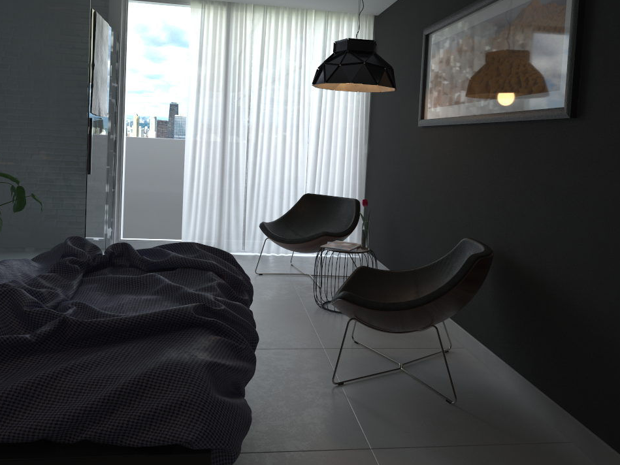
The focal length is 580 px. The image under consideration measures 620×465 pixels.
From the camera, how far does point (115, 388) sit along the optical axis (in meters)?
1.61

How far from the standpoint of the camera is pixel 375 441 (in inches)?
93.8

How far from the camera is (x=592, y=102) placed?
2.30 meters

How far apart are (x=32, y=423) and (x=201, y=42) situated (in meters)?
4.55

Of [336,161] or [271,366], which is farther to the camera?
[336,161]

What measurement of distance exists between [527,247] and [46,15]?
12.4 ft

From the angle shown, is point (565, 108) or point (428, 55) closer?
point (565, 108)

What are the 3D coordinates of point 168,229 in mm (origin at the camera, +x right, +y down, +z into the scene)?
(-1435, -33, 5878)

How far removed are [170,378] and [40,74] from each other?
3.51 m

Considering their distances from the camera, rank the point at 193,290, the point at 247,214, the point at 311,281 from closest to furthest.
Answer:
the point at 193,290 → the point at 311,281 → the point at 247,214

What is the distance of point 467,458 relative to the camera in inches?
90.0

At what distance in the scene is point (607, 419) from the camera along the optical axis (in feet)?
7.34

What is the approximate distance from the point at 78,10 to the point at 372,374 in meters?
3.42

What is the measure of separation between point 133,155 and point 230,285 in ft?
11.7

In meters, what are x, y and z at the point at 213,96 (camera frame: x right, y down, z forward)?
(-0.95, -1.34, 5.60)

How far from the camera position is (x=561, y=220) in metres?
2.52

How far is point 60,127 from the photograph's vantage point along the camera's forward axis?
4389 mm

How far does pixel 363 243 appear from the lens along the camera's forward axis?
13.4ft

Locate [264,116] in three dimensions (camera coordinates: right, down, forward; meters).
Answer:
(-0.45, -1.16, 5.71)

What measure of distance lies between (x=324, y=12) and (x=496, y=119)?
125 inches

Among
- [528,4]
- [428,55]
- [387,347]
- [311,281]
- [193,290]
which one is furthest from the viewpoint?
[311,281]

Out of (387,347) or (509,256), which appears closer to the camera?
(509,256)

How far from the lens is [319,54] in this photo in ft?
18.7
